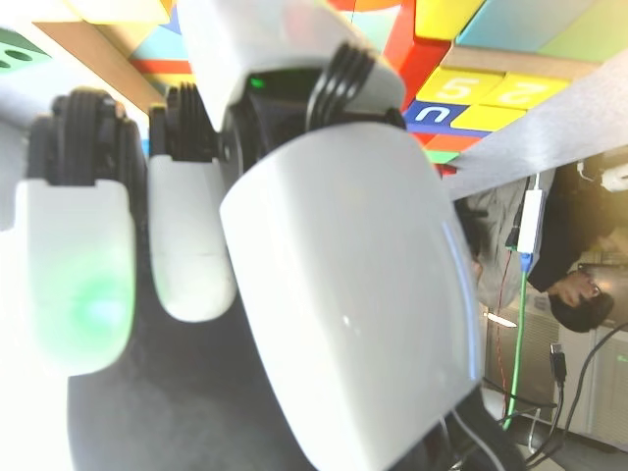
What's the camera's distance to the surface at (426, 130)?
198 mm.
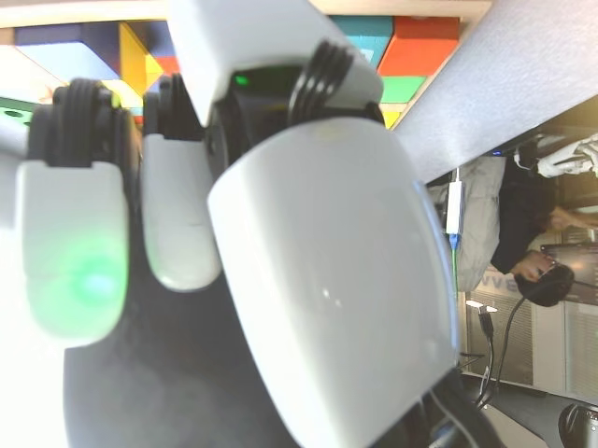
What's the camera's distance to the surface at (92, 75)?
142 mm.
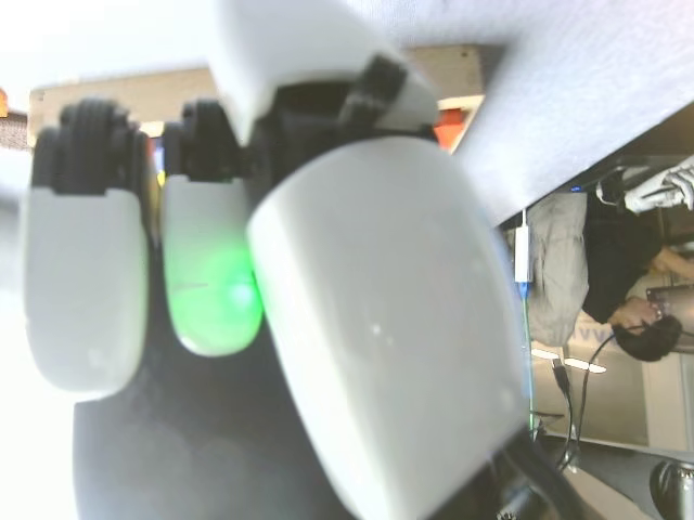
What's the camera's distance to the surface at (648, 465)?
457 mm.
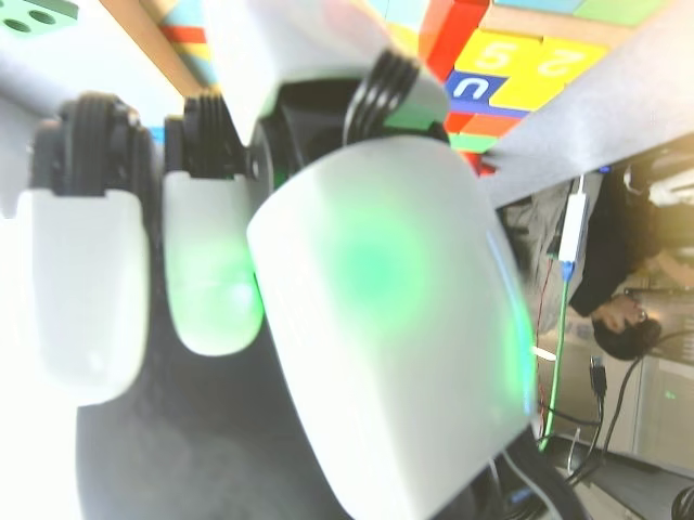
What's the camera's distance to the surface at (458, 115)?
223 mm.
